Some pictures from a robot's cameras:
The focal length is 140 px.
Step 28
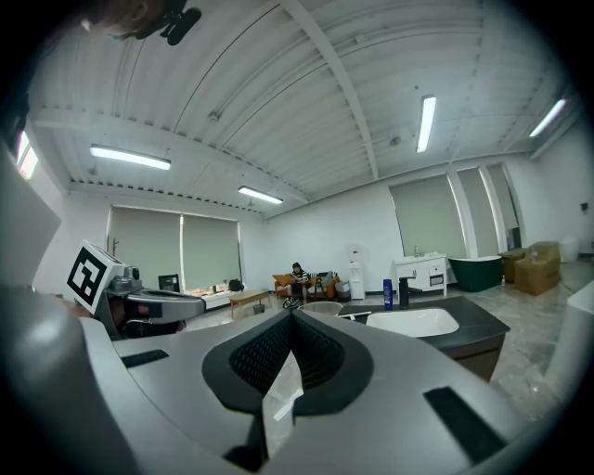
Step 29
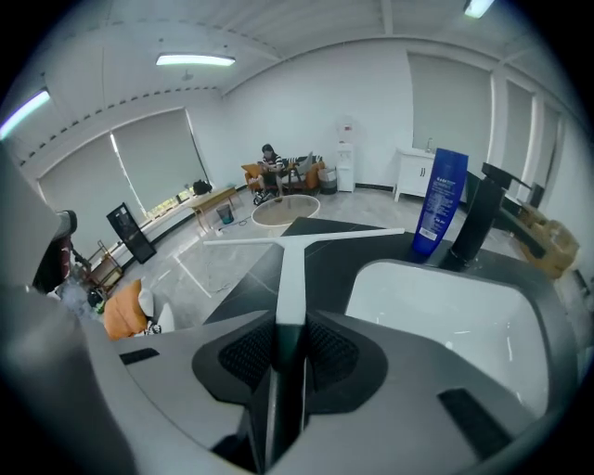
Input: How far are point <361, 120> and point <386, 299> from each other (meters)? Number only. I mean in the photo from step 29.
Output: 2.77
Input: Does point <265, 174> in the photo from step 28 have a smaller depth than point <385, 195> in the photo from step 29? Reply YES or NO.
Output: NO
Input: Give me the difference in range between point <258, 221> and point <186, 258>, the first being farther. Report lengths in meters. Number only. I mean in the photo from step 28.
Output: 1.82
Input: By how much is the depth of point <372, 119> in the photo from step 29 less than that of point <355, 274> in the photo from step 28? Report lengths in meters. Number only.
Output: 1.26
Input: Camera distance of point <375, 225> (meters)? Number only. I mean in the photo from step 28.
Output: 2.97
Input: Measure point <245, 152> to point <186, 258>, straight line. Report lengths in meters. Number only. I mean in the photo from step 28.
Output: 2.72
